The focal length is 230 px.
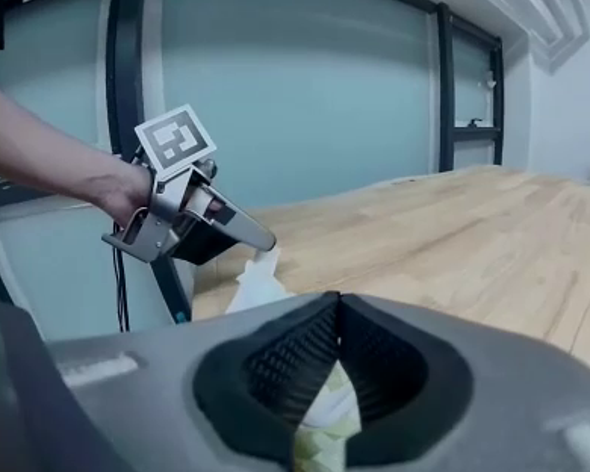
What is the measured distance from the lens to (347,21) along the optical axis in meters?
0.81

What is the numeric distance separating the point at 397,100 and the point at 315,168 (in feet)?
2.19

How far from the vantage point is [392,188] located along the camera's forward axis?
0.74 meters

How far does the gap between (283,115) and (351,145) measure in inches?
15.93

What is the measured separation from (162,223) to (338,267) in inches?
10.13

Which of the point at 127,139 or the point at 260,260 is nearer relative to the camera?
the point at 260,260

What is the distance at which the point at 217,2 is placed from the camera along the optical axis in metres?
0.64

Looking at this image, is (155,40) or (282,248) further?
(155,40)

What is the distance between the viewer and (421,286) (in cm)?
29.1

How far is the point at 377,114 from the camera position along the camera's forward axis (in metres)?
1.09

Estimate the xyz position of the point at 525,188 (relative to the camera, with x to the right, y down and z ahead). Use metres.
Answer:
(0.811, -0.122, 0.556)

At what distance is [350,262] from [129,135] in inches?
33.82

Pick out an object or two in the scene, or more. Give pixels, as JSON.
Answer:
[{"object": "pack", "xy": [319, 425]}]

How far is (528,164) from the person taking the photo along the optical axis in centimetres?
137.0

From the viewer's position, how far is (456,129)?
125.9cm

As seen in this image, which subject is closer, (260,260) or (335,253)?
(260,260)

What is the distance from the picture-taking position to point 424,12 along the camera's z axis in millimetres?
882

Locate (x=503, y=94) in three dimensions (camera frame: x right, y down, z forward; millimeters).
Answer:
(1928, -1227, 1307)
